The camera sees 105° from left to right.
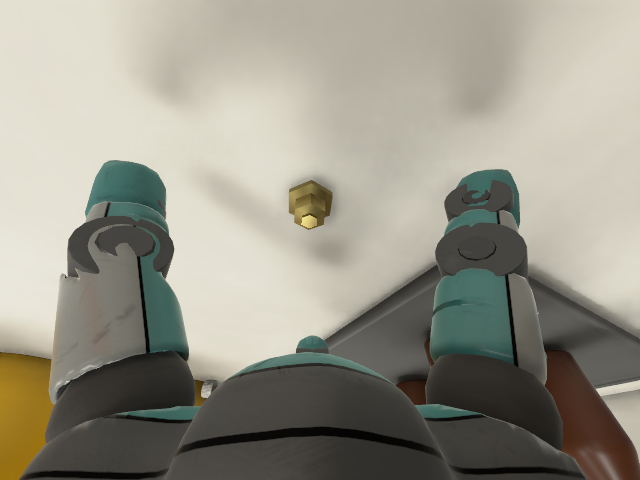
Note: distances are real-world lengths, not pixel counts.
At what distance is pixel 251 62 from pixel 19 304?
0.33m

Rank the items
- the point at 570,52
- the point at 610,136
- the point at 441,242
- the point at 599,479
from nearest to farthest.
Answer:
the point at 441,242
the point at 570,52
the point at 610,136
the point at 599,479

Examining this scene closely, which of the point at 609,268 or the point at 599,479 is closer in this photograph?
the point at 609,268

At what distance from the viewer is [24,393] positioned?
31.6 cm

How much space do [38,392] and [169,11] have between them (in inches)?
19.22

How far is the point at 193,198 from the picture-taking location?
0.15 metres

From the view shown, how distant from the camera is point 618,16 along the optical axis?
93 mm

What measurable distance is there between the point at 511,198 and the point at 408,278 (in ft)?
0.46

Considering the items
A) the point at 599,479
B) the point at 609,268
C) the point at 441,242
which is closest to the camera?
the point at 441,242

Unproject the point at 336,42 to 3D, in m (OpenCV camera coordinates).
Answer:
(0.007, -0.079, 0.098)

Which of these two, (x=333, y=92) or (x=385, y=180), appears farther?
(x=385, y=180)

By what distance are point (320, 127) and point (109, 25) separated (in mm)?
90

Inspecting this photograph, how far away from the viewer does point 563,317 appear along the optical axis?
0.25 metres

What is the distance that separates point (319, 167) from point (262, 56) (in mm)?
55

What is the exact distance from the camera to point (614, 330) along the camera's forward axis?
0.832ft

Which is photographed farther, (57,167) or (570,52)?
(57,167)

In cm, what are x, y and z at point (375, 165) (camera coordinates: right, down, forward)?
(3.1, -4.1, 13.6)

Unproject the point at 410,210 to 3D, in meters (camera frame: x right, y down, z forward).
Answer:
(0.059, -0.019, 0.159)

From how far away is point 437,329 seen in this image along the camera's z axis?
0.06 m

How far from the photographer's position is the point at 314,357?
35mm

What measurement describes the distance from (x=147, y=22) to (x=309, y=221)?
10.4 centimetres

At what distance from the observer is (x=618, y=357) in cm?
32.6

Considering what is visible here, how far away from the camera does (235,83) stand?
4.25 inches
